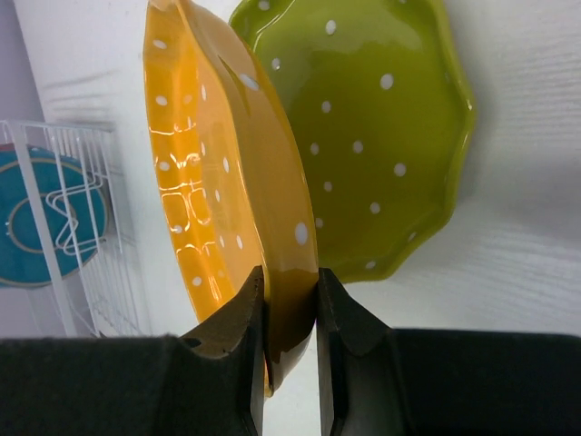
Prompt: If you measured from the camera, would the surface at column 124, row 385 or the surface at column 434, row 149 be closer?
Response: The surface at column 124, row 385, I think.

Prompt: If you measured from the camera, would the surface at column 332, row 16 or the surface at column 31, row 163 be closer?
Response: The surface at column 332, row 16, I think.

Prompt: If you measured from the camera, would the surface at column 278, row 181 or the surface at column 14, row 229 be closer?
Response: The surface at column 278, row 181, I think.

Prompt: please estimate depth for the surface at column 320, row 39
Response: It's roughly 0.21 meters from the lens.

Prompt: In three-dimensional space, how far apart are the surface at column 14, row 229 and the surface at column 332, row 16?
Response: Looks like 0.47 meters.

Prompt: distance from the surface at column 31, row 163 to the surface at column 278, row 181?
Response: Straight line: 0.43 meters.

